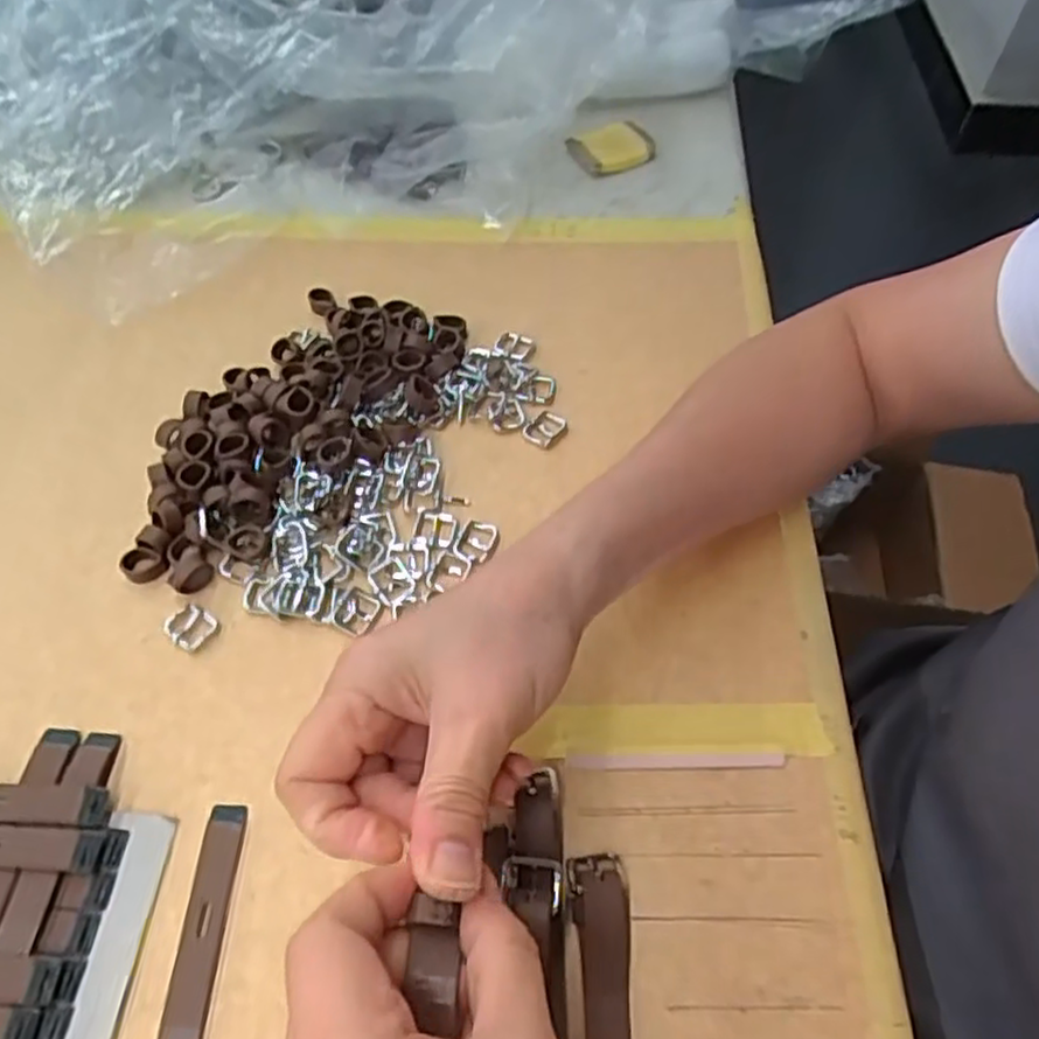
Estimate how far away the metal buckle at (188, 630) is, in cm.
38.8
